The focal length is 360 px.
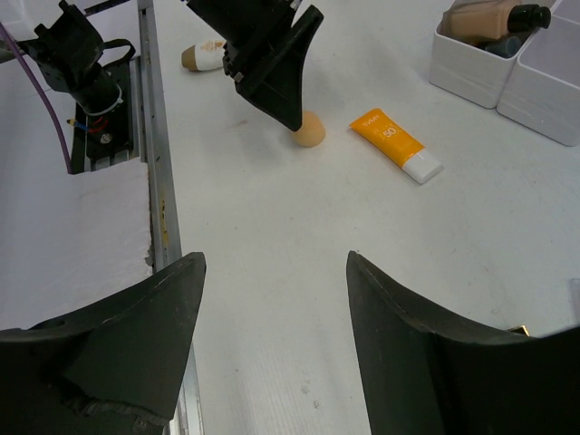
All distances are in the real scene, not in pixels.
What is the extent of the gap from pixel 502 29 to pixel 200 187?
372 millimetres

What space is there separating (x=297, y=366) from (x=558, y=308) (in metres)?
0.237

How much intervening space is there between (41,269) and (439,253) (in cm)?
47.2

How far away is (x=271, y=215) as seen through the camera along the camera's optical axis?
41.1cm

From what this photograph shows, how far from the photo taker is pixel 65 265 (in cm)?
43.7

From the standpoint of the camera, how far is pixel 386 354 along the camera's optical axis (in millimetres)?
92

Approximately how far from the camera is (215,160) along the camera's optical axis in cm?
46.7

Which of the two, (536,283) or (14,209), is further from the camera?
(14,209)

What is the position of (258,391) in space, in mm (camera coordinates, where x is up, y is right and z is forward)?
(-156, -29, 326)

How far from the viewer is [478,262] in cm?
33.9

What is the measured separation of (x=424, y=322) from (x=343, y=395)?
0.267 meters

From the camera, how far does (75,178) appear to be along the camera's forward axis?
50.7cm

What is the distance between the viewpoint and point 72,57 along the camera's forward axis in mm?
445

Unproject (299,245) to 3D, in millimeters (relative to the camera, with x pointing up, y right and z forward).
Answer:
(-24, 10, 386)

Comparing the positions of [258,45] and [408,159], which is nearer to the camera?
[258,45]

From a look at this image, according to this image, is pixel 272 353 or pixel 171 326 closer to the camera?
pixel 171 326

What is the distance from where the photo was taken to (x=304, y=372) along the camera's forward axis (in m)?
0.326

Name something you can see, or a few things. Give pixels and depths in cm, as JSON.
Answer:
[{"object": "metal rail", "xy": [155, 173], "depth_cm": 48.6}, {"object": "tube", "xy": [396, 146], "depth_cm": 39.7}, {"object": "sponge", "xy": [308, 130], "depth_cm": 42.2}]
